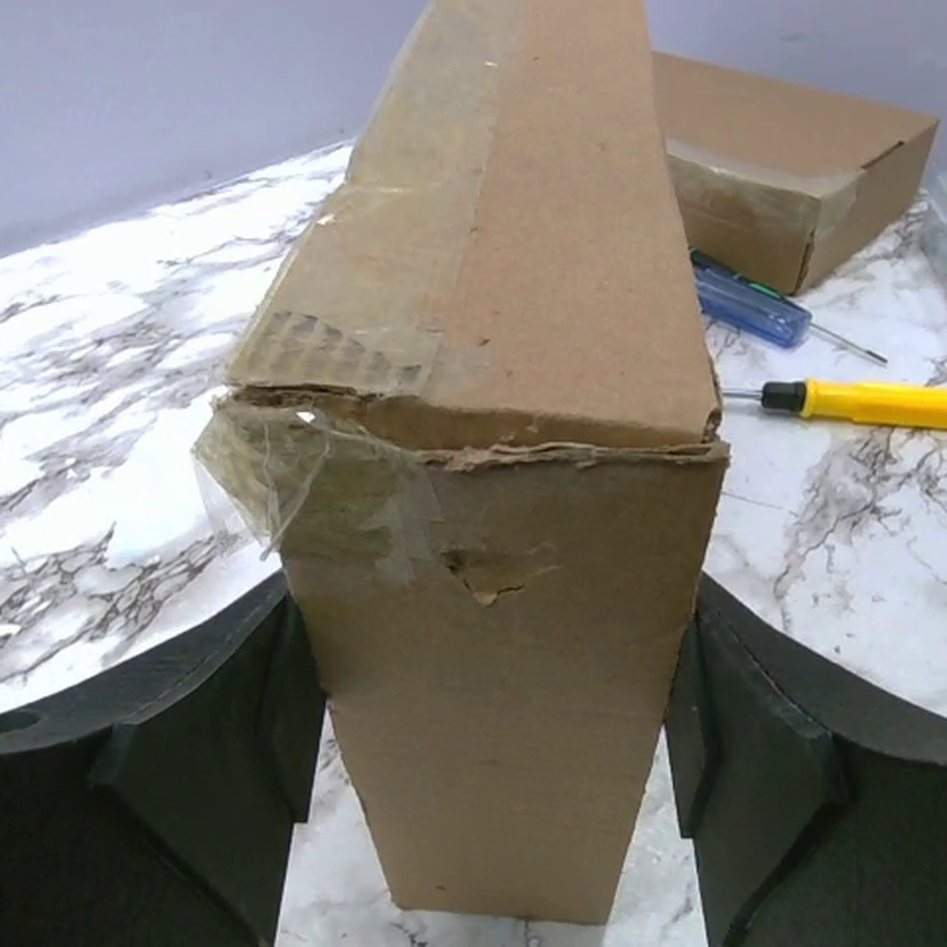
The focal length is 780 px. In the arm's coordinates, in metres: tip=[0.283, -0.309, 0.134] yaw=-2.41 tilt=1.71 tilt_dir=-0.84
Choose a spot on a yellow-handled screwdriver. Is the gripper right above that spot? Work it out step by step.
Yellow-handled screwdriver: at (869, 403)
Going straight down, the gripper lands at: (496, 581)
Offset right in the image ≈ 0.172 m
Offset up in the image ≈ 0.203 m
Image right, in the arm's axes = (cos(yaw), sin(yaw)) = (cos(-2.41), sin(-2.41)) = (-0.744, -0.668)
Image up, in the arm's axes = (-sin(yaw), cos(yaw)) = (0.668, -0.744)
Move = offset right · image right + offset up · image up = 0.172 · (-0.744, -0.668) + 0.203 · (0.668, -0.744) = (0.008, -0.266) m
Goal = tip + move = (0.283, -0.309) + (0.008, -0.266) = (0.291, -0.575) m
Distance to move = √(0.008² + (-0.266)²) = 0.266 m
Lined up (within 0.02 m)? 0.266 ≥ 0.02, so no
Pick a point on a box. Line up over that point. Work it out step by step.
Box: at (466, 423)
Going straight down, the gripper lands at: (496, 581)
Offset right in the image ≈ -0.002 m
Offset up in the image ≈ -0.024 m, after correcting for the viewing angle (in raw pixels, the point is above the landing spot)
Image right, in the arm's axes = (cos(yaw), sin(yaw)) = (cos(-2.41), sin(-2.41)) = (-0.744, -0.668)
Image up, in the arm's axes = (-sin(yaw), cos(yaw)) = (0.668, -0.744)
Move = offset right · image right + offset up · image up = -0.002 · (-0.744, -0.668) + (-0.024) · (0.668, -0.744) = (-0.015, 0.019) m
Goal = tip + move = (0.283, -0.309) + (-0.015, 0.019) = (0.268, -0.290) m
Distance to move = √((-0.015)² + 0.019²) = 0.024 m
Lined up already (within 0.02 m)? 0.024 ≥ 0.02, so no
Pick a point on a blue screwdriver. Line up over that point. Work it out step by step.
Blue screwdriver: at (750, 306)
Going straight down, the gripper lands at: (496, 581)
Offset right in the image ≈ 0.132 m
Offset up in the image ≈ 0.290 m
Image right, in the arm's axes = (cos(yaw), sin(yaw)) = (cos(-2.41), sin(-2.41)) = (-0.744, -0.668)
Image up, in the arm's axes = (-sin(yaw), cos(yaw)) = (0.668, -0.744)
Move = offset right · image right + offset up · image up = 0.132 · (-0.744, -0.668) + 0.290 · (0.668, -0.744) = (0.096, -0.304) m
Goal = tip + move = (0.283, -0.309) + (0.096, -0.304) = (0.379, -0.613) m
Distance to move = √(0.096² + (-0.304)²) = 0.319 m
Lined up already (within 0.02 m)? 0.319 ≥ 0.02, so no
